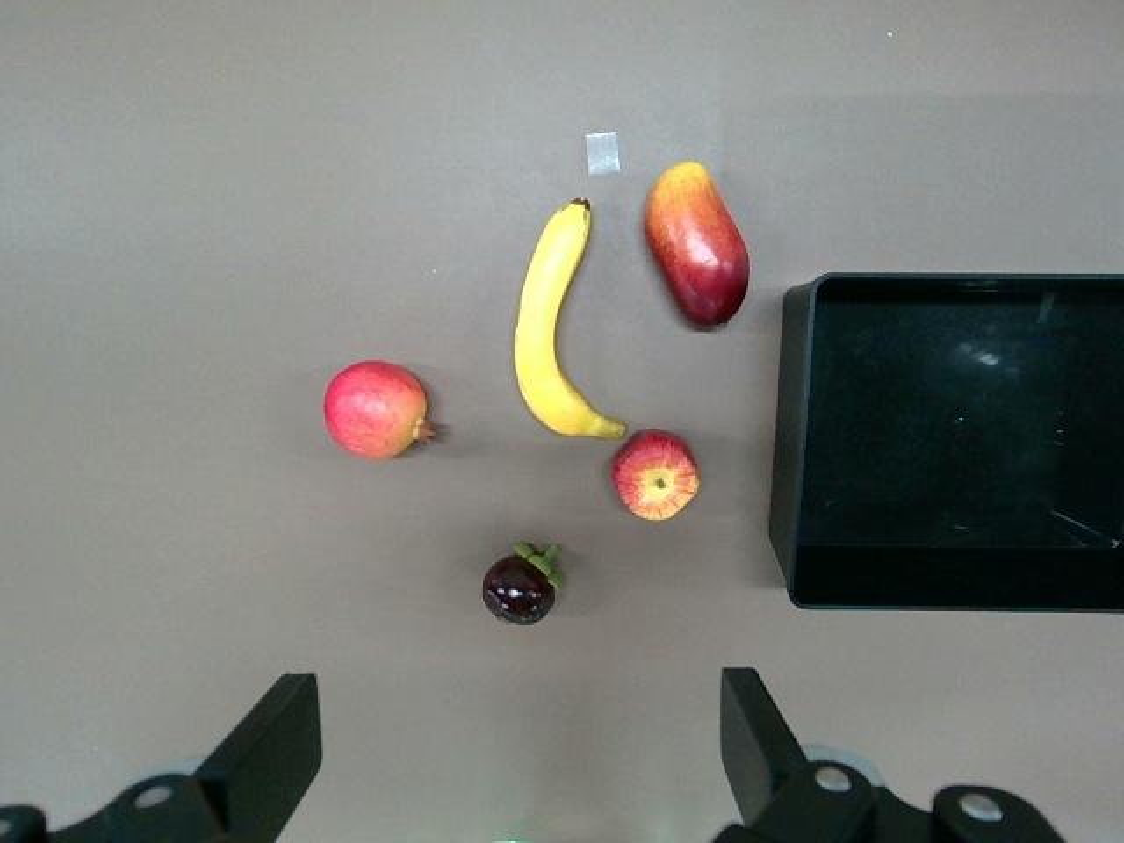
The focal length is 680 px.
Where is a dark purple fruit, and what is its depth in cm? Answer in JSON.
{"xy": [518, 585], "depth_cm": 55.6}
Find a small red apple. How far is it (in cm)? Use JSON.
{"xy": [655, 475], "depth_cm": 52.2}
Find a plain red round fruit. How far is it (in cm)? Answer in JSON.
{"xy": [374, 408], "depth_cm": 51.2}
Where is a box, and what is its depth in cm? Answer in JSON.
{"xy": [799, 438], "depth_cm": 48.3}
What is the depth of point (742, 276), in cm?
49.9
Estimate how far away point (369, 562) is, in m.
0.612
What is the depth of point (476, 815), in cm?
66.7
